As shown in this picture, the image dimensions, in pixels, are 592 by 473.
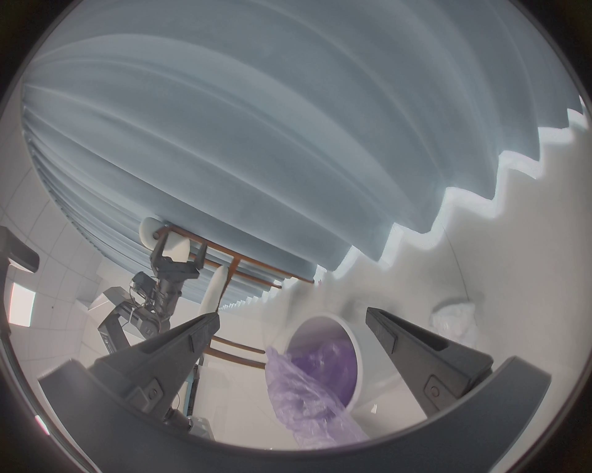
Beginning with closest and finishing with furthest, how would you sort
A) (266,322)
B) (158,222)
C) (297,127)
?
(297,127) → (158,222) → (266,322)

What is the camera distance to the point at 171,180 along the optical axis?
0.373 m

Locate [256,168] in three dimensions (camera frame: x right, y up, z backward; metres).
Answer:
(-0.080, 0.141, -0.312)

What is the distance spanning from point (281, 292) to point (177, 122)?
0.992 metres

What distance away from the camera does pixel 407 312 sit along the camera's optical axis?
1.155ft

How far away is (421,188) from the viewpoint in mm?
298

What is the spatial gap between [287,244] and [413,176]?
0.413 m

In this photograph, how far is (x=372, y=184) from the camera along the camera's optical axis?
1.042 ft

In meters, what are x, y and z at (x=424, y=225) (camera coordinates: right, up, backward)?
(0.337, 0.029, -0.347)

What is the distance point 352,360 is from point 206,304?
47.6 centimetres

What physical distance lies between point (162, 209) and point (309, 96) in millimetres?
610

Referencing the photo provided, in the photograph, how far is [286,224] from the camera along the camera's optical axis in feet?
1.692

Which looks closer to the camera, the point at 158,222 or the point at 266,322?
the point at 158,222

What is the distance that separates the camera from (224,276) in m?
0.591

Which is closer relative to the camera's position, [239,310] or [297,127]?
[297,127]

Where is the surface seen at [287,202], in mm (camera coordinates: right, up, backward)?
(-18, 76, -350)

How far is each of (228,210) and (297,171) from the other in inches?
9.36

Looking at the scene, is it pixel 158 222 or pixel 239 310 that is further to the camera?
pixel 239 310

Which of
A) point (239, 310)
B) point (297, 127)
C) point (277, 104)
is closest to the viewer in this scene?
point (277, 104)

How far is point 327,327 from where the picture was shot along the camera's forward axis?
35.2 centimetres

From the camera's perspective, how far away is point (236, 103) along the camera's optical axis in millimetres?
260

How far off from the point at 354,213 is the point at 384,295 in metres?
0.270

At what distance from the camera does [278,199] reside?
0.343 metres
